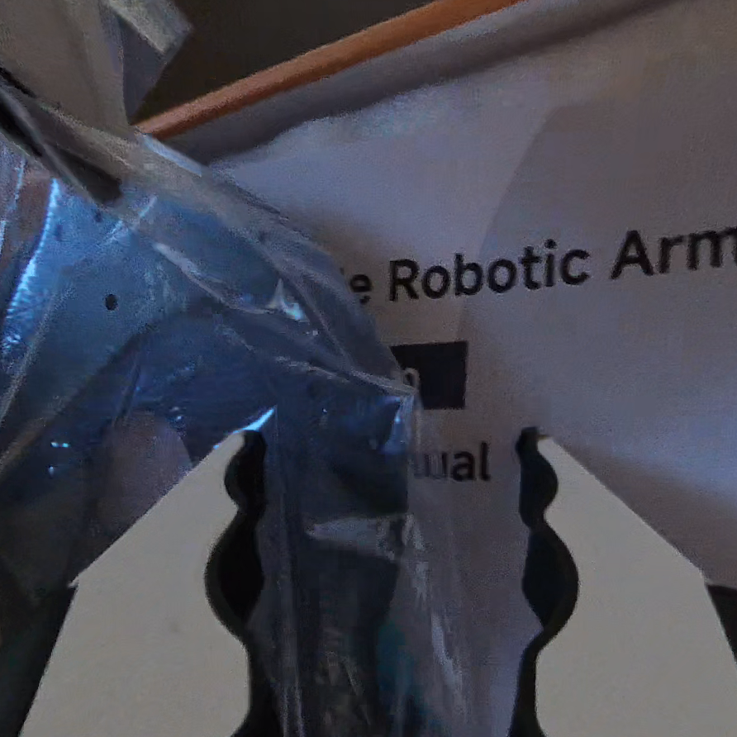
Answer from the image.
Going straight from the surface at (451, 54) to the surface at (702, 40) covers 5.6 cm.
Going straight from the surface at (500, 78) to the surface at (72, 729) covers 16.3 cm.
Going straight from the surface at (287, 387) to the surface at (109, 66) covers 6.4 cm.
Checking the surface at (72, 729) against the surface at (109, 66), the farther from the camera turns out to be the surface at (109, 66).
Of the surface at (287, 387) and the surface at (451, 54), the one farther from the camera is the surface at (451, 54).
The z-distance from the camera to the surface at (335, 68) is 18.9 cm.
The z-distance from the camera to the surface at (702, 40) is 15.5 cm.
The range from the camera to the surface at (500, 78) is 17.5 cm.
